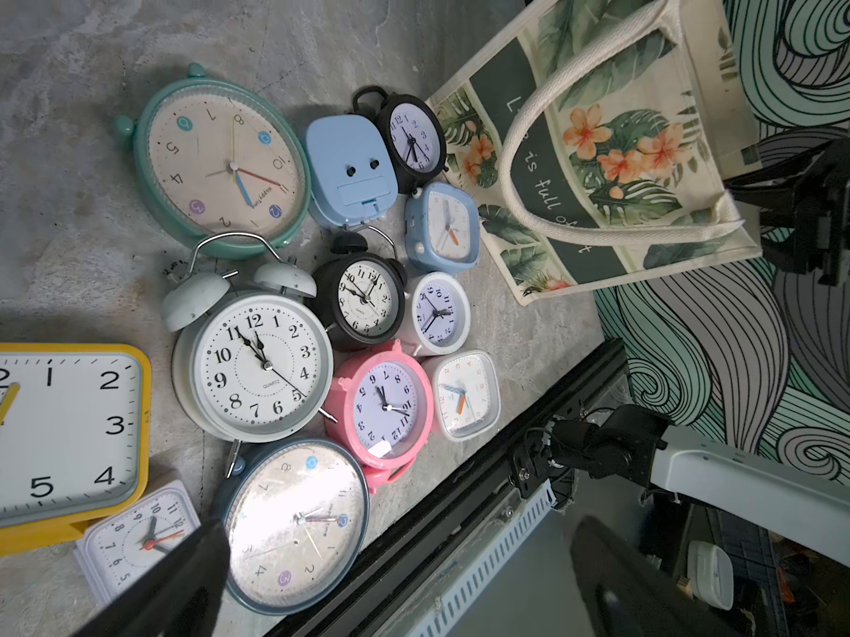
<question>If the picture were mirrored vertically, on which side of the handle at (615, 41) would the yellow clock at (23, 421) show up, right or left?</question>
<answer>left</answer>
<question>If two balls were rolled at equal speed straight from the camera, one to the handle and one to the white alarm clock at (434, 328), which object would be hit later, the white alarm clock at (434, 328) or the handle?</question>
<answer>the white alarm clock</answer>
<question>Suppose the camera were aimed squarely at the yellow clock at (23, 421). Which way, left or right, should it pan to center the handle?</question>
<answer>right</answer>
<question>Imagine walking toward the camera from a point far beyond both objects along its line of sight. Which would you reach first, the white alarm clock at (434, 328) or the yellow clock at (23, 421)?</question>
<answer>the white alarm clock</answer>
